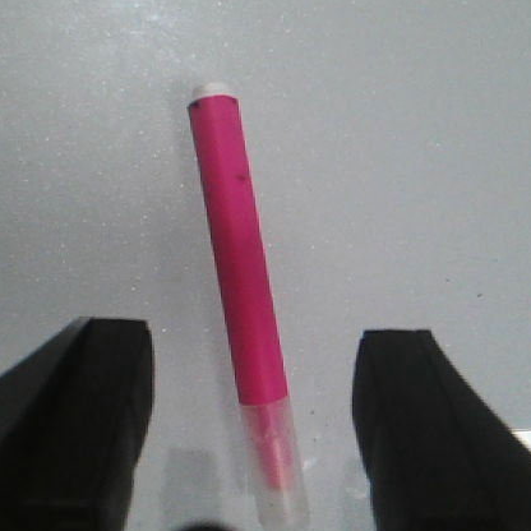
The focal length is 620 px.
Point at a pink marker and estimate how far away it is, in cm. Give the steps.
Location: (261, 383)
Edge pixels: (225, 315), (273, 307)
Span in the image = √((273 - 225)² + (315 - 307)²) = 49 px
Real span ≈ 1.4 cm
Depth = focal length × real span / span in the image = 620 × 1.4 / 49 = 17.7 cm
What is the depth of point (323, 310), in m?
0.20
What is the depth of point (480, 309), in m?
0.20
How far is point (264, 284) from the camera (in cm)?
18.8
